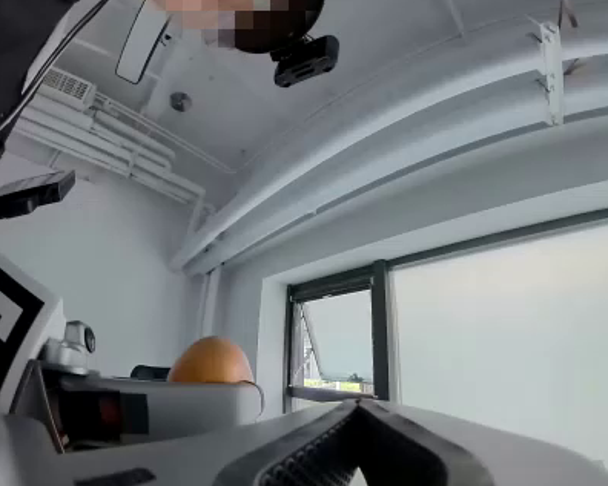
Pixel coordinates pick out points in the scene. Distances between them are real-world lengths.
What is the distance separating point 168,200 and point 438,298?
2814 millimetres

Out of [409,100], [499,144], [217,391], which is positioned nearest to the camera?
[217,391]

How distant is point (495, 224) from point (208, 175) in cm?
278.0

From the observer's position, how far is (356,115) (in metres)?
0.812

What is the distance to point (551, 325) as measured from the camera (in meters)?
0.639

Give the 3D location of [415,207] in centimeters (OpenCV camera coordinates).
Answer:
(53.5, -18.8, 105.6)

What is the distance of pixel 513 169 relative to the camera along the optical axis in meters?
0.744

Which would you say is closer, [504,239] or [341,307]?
[504,239]

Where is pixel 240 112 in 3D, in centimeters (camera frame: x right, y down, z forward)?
(-61.6, -120.8, 210.7)

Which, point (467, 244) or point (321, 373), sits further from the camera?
point (321, 373)

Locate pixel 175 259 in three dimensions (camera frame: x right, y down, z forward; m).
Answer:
(-1.249, 0.133, 2.213)

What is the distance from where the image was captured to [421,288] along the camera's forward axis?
3.985 feet

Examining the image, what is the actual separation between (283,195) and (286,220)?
5.93 inches

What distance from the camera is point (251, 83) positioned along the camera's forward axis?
184.6 cm

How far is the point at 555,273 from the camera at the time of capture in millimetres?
704

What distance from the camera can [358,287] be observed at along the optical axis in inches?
58.46

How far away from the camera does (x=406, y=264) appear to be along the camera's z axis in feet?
4.292

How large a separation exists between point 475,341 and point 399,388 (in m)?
0.515

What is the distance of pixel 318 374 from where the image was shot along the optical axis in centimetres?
178.7

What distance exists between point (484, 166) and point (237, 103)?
6.680 ft

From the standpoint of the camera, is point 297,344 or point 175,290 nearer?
point 297,344

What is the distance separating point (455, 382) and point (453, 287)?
0.523 m

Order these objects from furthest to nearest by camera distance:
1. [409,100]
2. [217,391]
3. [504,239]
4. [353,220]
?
[353,220] > [504,239] > [409,100] > [217,391]
